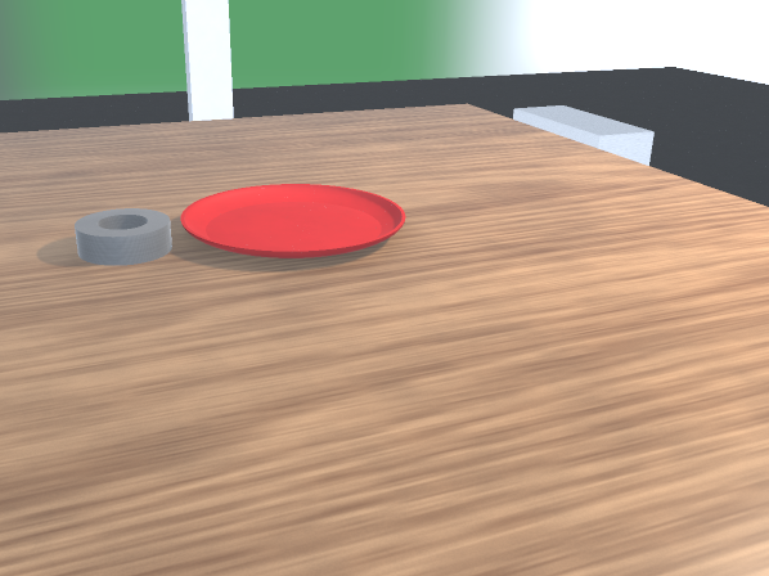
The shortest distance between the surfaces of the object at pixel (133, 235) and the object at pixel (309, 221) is 0.3 inches.
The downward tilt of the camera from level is 22 deg.
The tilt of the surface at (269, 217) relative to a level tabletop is 0 deg.
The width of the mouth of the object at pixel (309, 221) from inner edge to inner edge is 6.0 inches.
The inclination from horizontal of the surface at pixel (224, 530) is 0 deg.
